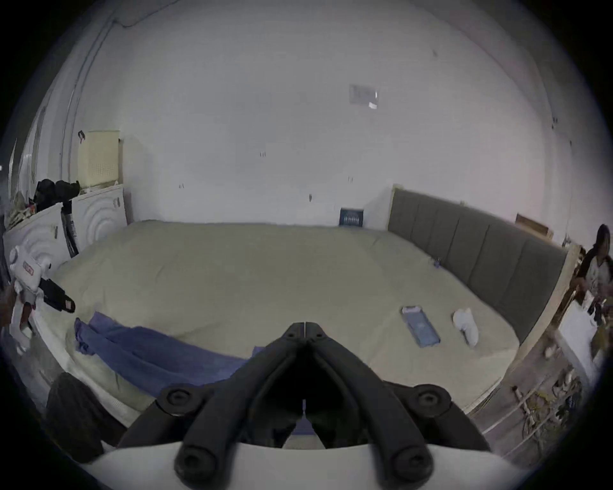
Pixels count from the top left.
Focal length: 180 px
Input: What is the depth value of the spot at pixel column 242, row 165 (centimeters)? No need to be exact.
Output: 111
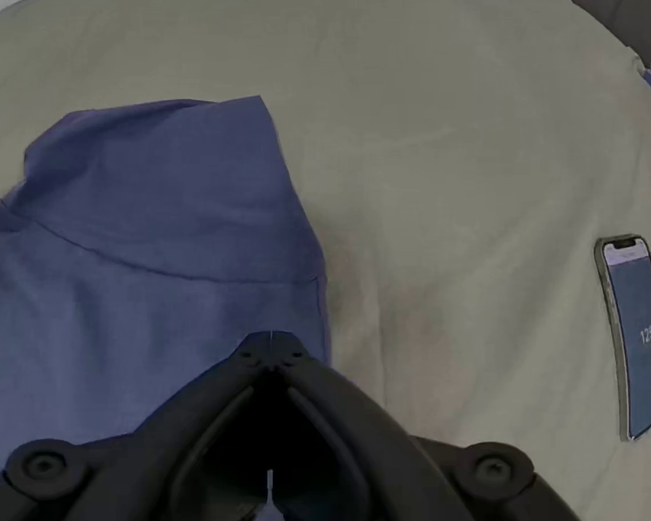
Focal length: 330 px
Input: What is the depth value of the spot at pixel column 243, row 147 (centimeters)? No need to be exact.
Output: 19
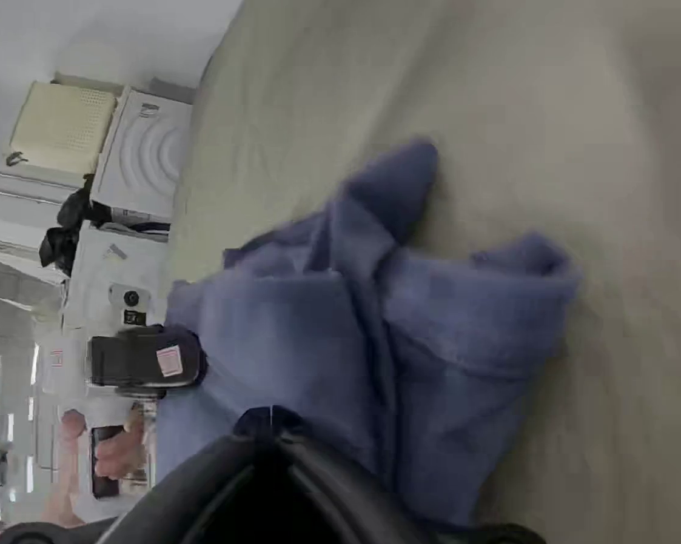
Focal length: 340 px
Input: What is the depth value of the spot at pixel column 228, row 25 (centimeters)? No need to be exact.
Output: 102
